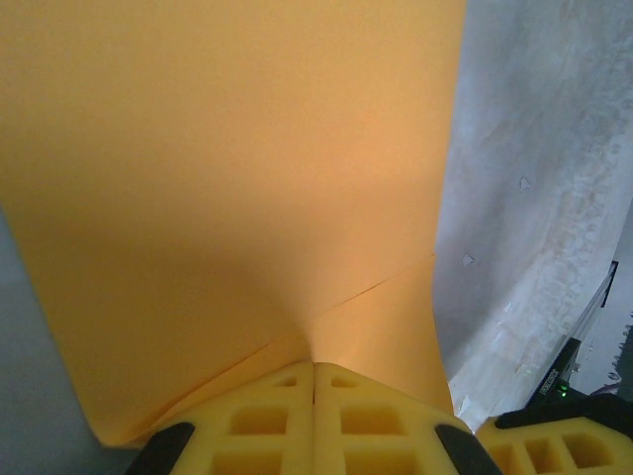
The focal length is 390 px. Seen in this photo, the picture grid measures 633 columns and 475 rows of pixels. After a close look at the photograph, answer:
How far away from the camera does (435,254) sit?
0.413ft

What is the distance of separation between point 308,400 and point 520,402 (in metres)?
0.32

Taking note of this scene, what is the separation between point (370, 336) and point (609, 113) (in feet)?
0.84

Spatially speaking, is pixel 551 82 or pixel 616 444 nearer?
pixel 616 444

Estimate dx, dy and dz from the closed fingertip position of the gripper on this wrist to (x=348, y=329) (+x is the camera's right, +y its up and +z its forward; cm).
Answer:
(0.9, 1.1, 0.7)

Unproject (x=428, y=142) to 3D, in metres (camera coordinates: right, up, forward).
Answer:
(0.032, 0.027, 0.104)

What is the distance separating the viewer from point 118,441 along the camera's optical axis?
0.06m

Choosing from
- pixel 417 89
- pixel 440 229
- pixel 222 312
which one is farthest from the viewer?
pixel 440 229

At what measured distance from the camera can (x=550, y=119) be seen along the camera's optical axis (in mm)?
171

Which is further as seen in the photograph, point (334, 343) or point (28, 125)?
point (334, 343)

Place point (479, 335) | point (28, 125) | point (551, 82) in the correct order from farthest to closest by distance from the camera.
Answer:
point (479, 335), point (551, 82), point (28, 125)

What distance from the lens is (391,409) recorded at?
71mm

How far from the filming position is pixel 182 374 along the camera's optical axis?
0.07 m

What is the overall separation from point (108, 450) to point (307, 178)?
58 mm

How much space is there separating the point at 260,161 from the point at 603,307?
720mm

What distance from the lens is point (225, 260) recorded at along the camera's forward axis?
0.223 feet

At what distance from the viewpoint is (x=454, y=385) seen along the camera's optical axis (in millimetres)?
179

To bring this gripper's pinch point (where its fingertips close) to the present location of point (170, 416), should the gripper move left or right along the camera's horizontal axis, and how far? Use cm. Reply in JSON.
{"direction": "left", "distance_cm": 2.5}

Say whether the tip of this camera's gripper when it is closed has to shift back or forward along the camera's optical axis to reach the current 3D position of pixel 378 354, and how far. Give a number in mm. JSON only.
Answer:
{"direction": "forward", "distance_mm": 21}

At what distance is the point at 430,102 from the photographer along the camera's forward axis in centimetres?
10.0

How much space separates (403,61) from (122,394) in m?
0.09

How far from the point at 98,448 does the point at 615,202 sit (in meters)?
0.48

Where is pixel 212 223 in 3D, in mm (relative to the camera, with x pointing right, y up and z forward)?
(-16, 3, 64)

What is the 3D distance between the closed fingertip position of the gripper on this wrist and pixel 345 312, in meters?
0.02

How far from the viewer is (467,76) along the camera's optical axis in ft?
0.36

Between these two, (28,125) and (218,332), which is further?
(218,332)

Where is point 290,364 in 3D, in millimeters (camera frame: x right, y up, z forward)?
(-5, -28, 89)
